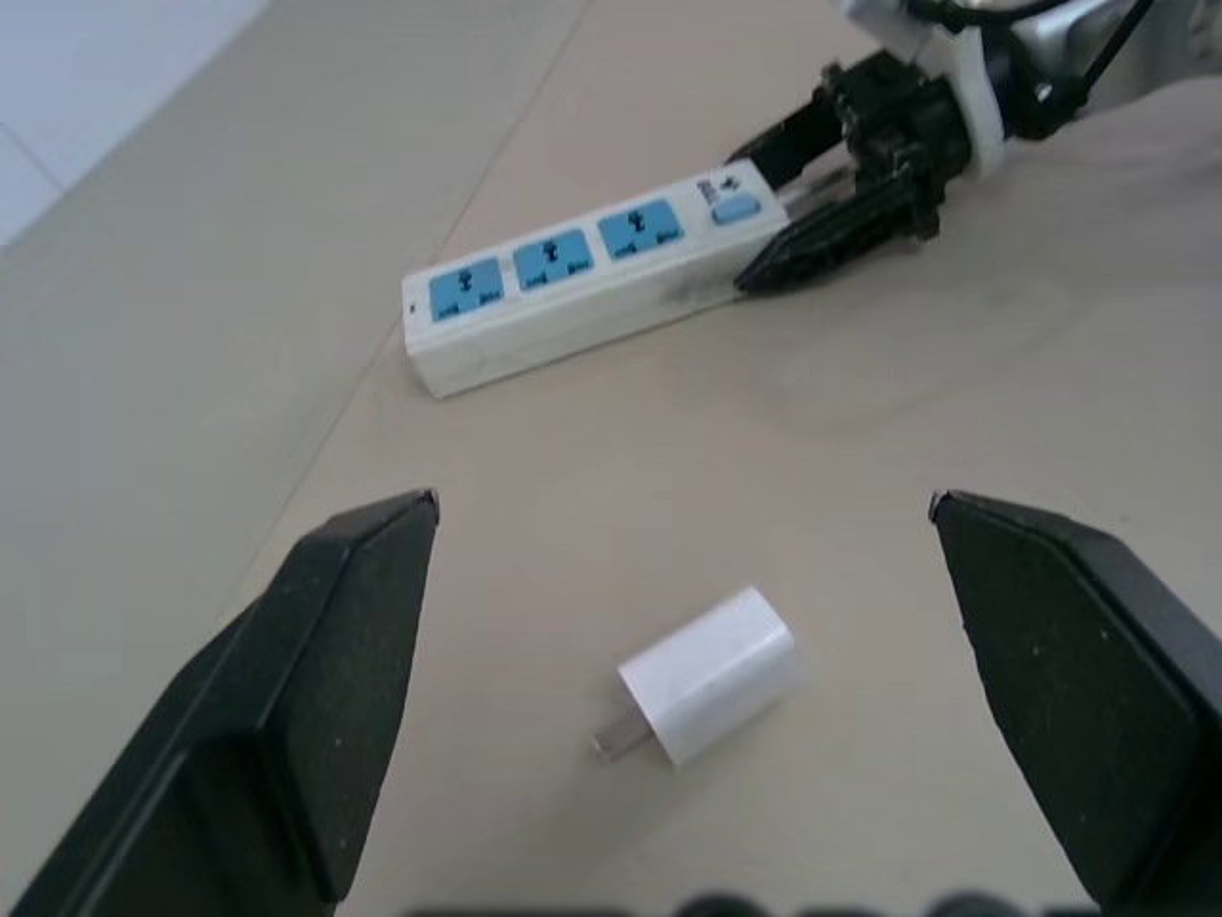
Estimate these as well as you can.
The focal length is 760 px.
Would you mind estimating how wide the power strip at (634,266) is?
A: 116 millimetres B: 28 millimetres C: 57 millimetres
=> C
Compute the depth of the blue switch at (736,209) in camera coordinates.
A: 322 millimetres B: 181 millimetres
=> A
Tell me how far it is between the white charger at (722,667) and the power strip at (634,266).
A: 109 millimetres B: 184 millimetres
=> B
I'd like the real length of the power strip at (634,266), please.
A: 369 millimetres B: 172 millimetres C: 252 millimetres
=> B
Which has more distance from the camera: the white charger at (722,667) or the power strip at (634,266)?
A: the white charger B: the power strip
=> B
